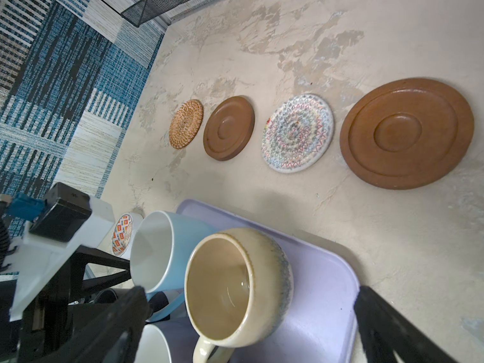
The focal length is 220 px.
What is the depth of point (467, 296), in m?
0.169
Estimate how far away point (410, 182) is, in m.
0.201
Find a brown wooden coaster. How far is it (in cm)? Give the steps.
Pixel: (406, 134)
Edge pixels: (390, 82), (424, 185)
Size in the image = sqrt((424 - 390)**2 + (185 - 82)**2) = 108 px
Physical size ~ 10.9 cm
Depth = focal length * physical size / size in the image = 220 * 10.9 / 108 = 22.2 cm
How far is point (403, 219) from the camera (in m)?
0.205
